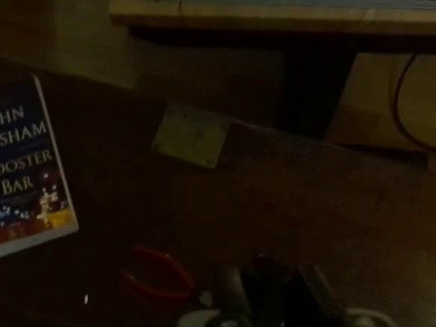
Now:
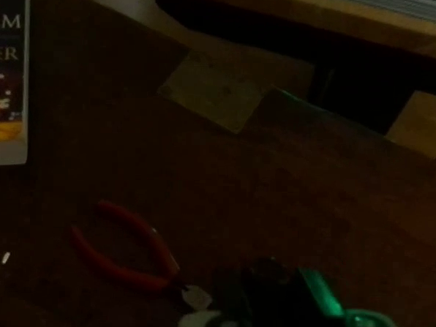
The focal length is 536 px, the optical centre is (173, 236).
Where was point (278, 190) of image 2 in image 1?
[249, 206]
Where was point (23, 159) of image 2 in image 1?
[76, 229]
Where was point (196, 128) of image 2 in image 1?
[184, 172]
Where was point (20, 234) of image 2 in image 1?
[89, 280]
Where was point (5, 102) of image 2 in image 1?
[55, 195]
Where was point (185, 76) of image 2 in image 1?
[168, 130]
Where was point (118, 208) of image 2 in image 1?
[147, 249]
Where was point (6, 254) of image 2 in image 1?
[86, 296]
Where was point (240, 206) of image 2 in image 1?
[226, 225]
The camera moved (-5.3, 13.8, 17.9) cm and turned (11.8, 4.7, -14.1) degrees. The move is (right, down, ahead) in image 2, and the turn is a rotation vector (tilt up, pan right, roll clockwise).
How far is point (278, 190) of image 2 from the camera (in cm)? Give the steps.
In image 1: (249, 206)
Lens distortion: small
Without the rotation = (249, 206) rotated by (-11.8, -4.7, 14.1) degrees = (197, 330)
Disparity in y = 330 − 190 = 140 px
Pixels from centre = 330 − 236 = 94 px
Depth = (focal length × move down − pixels from centre × move ahead) ÷ disparity = (536 × 13.8 − 94 × 17.9) ÷ 140 = (7396.8 − 1682.6) ÷ 140 = 5714.2 ÷ 140 = 40.8 cm
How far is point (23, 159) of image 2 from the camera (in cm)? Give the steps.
In image 1: (76, 229)
Lens distortion: small
Without the rotation = (76, 229) rotated by (-11.8, -4.7, 14.1) degrees = (19, 310)
Disparity in y = 310 − 159 = 151 px
Pixels from centre = 310 − 236 = 74 px
Depth = (focal length × move down − pixels from centre × move ahead) ÷ disparity = (536 × 13.8 − 74 × 17.9) ÷ 151 = (7396.8 − 1324.6) ÷ 151 = 6072.2 ÷ 151 = 40.2 cm
